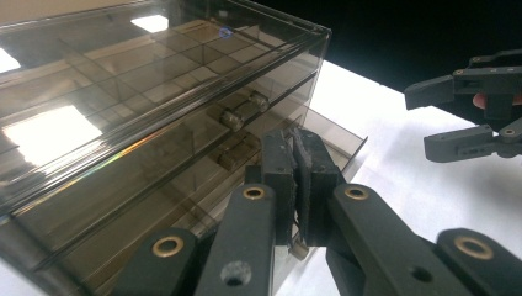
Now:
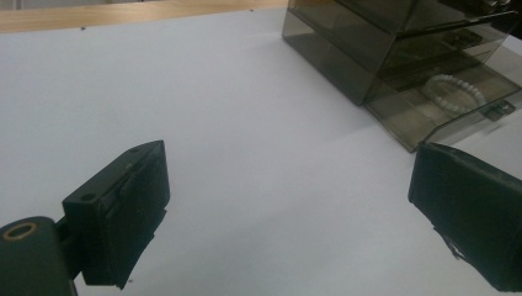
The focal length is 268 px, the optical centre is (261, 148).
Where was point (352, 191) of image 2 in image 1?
out of view
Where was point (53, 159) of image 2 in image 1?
out of view
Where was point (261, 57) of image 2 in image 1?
out of view
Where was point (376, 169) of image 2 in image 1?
out of view
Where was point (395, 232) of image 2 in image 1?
out of view
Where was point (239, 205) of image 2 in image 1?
out of view
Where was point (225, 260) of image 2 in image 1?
out of view
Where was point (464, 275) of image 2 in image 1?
out of view
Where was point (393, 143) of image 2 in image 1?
out of view
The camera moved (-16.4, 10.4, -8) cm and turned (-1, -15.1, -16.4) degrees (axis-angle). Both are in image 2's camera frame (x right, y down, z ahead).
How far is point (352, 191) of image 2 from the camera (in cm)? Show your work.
In image 1: out of view, so can't triangulate
Depth by eye ≈ 18.4 cm
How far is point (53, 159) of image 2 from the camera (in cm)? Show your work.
In image 1: out of view, so can't triangulate
Depth by eye ≈ 16.7 cm
